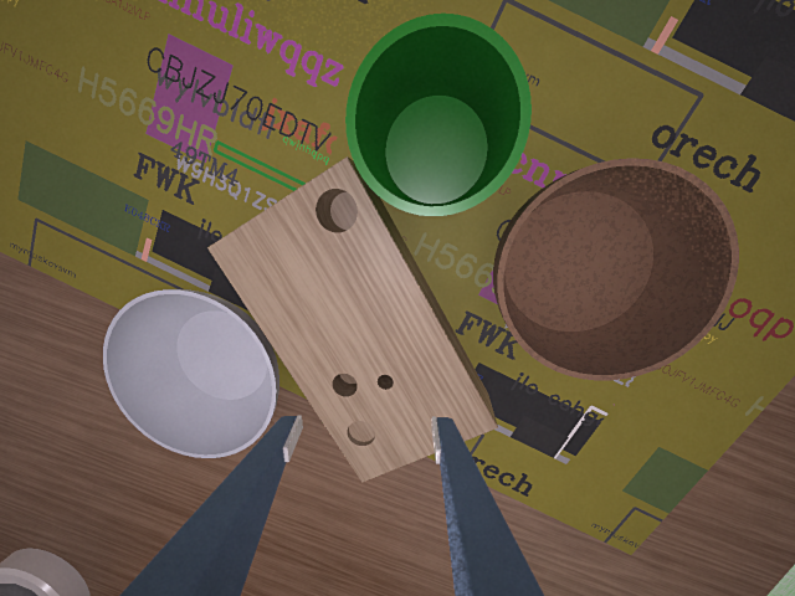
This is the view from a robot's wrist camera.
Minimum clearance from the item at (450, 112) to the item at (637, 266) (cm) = 1.9
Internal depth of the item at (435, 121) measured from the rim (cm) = 6.3
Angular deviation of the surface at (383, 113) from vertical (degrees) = 3
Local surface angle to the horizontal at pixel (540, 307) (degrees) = 0
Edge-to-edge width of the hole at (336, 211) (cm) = 2.2
